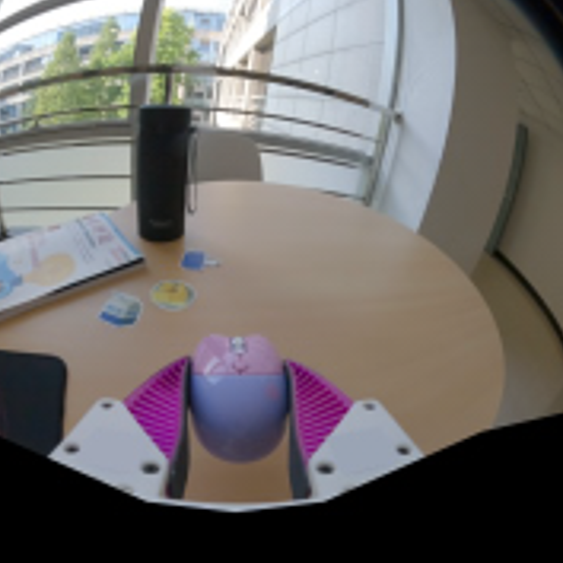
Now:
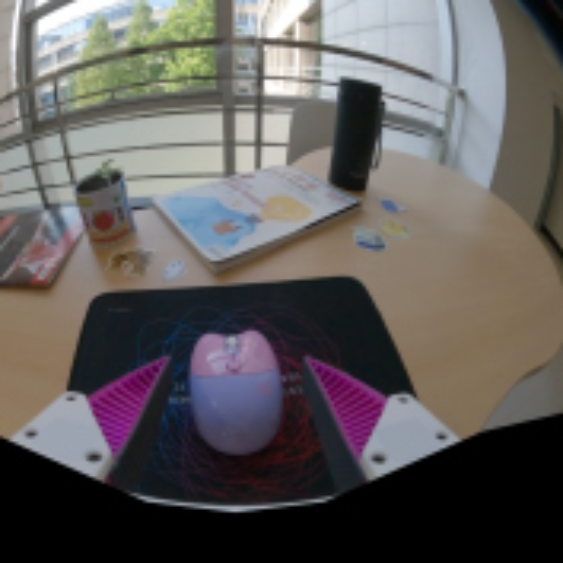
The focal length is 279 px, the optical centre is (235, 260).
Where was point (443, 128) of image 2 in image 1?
[373, 157]
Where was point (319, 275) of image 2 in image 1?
[32, 350]
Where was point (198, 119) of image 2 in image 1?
[108, 150]
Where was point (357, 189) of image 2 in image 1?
[164, 240]
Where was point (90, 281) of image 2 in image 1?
out of view
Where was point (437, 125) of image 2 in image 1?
[367, 154]
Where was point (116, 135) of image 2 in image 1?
[34, 164]
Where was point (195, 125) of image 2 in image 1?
[105, 157]
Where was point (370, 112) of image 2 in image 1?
[167, 145]
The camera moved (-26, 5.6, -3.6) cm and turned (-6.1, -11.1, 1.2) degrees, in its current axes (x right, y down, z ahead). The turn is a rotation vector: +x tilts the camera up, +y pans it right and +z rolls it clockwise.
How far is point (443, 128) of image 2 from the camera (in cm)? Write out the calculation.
Same point in image 1: (373, 157)
Lens distortion: too large to triangulate
Depth by eye: about 135.0 cm
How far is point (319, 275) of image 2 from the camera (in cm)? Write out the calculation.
Same point in image 1: (32, 350)
Lens distortion: too large to triangulate
Depth by eye: about 30.5 cm
